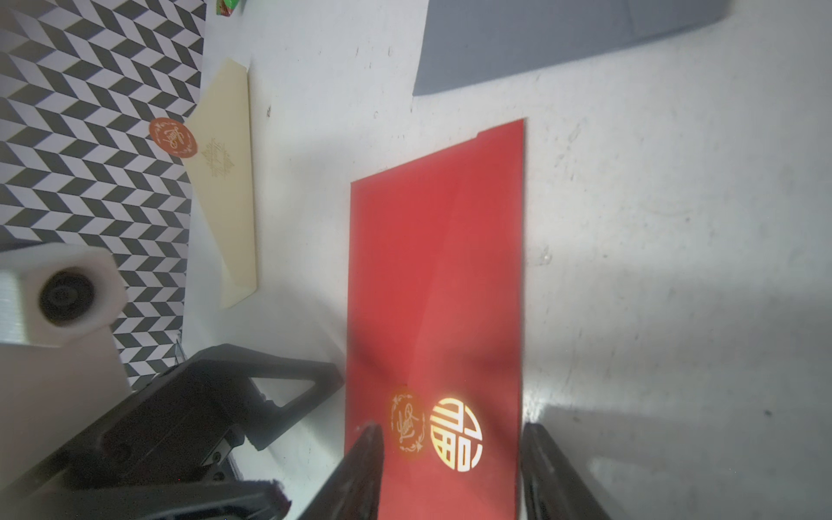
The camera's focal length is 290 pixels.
Input: Consider two claims. First: the envelope at (218,168) is farther from the lens than the gold seal at (457,441). Second: the gold seal at (457,441) is farther from the lens than the envelope at (218,168). Which one is correct, the first claim or the second claim?
Output: The first claim
Input: From the camera's view, a person staring at the round orange seal at (408,425) hears 'look at the envelope at (218,168)'. Which way do they turn, left or right?
Output: Left
Input: Which direction in the picture, left or right, would the envelope at (218,168) travel if it were pushed directly toward the gripper?
Output: Right
Input: Pulled directly away from the camera, would the envelope at (218,168) lead the way ahead of the gold seal at (457,441)?
Output: Yes
